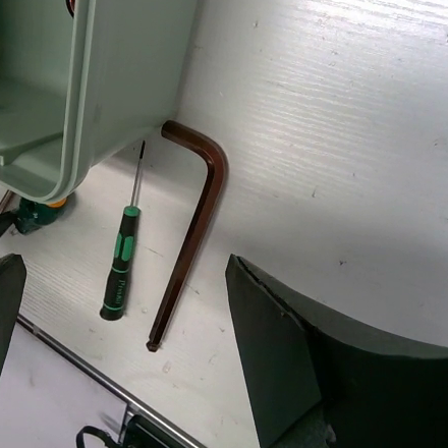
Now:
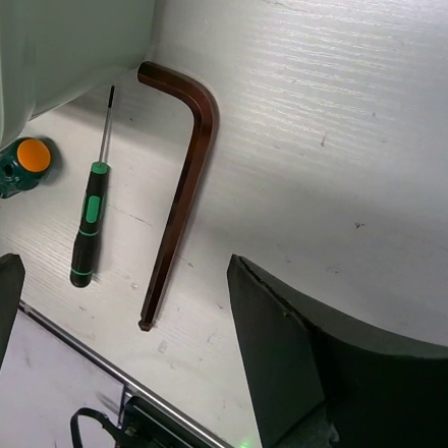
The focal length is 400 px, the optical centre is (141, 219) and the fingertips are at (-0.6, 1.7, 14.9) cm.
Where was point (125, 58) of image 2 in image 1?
[155, 119]
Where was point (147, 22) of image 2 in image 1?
[172, 91]
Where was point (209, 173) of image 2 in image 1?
[218, 214]
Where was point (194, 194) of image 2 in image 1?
[204, 233]
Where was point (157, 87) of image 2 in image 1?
[177, 142]
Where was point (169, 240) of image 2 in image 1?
[180, 269]
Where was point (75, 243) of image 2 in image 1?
[108, 280]
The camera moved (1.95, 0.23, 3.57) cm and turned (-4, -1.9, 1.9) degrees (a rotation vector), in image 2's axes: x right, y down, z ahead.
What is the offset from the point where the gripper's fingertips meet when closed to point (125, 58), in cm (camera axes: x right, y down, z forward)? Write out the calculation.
Match in image 1: (155, 119)
Lens distortion: small
Without the rotation = (155, 119) rotated by (4, 1.9, -1.9) degrees = (165, 88)
Disparity in x = 165 - 125 = 40 px
Pixels from centre = 165 - 141 = 24 px
Depth = (focal length × move right - pixels from centre × move ahead) / disparity = (400 × 1.95 - 24 × 3.57) / 40 = (780 - 85.68) / 40 = 694.32 / 40 = 17.4 cm
Right of the camera = (x - centre x) × depth / focal length = (125 - 141) × 17.4 / 400 = -0.7 cm
Down from the camera = (y - centre y) × depth / focal length = (58 - 219) × 17.4 / 400 = -7.0 cm
Offset = (right, down, depth) - fingertips = (-0.7, -7.0, 17.4) - (-0.6, 1.7, 14.9) = (-0.1, -8.7, 2.5) cm
Between the fingers? no
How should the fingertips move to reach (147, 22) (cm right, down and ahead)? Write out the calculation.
Match in image 1: (172, 91)
Lens distortion: small
Without the rotation = (172, 91) rotated by (4, 1.9, -1.9) degrees = (181, 58)
Disparity in y = 58 - 22 = 36 px
Pixels from centre = 58 - 219 = -161 px
Depth = (focal length × move down - pixels from centre × move ahead) / disparity = (400 × 0.23 - (-161) × 3.57) / 36 = (92 - (-574.77)) / 36 = 666.77 / 36 = 18.5 cm
Right of the camera = (x - centre x) × depth / focal length = (147 - 141) × 18.5 / 400 = 0.3 cm
Down from the camera = (y - centre y) × depth / focal length = (22 - 219) × 18.5 / 400 = -9.1 cm
Offset = (right, down, depth) - fingertips = (0.3, -9.1, 18.5) - (-0.6, 1.7, 14.9) = (0.9, -10.8, 3.6) cm
Between the fingers? no
